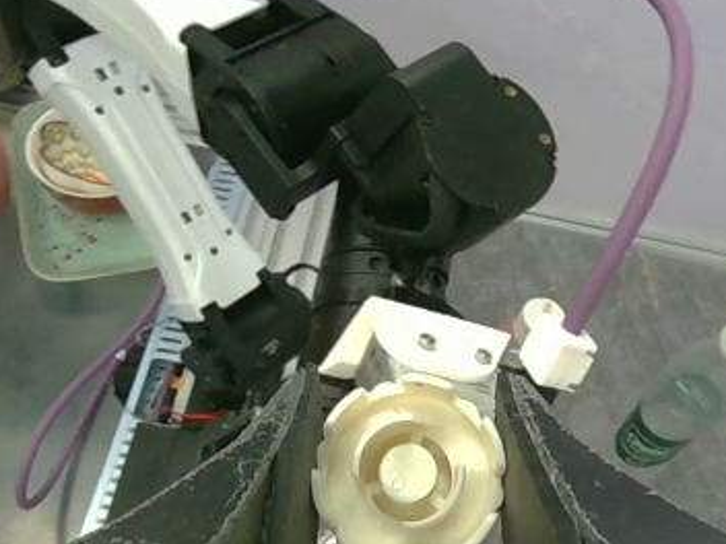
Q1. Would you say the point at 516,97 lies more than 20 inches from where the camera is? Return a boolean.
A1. false

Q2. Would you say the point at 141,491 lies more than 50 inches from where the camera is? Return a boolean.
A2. false

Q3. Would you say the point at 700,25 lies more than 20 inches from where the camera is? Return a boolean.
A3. true

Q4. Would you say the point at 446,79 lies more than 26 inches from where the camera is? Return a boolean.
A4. false

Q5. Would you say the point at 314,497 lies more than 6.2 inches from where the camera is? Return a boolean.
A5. false

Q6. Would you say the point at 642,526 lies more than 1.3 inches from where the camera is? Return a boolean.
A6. true

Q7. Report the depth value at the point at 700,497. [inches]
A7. approx. 27.0 inches

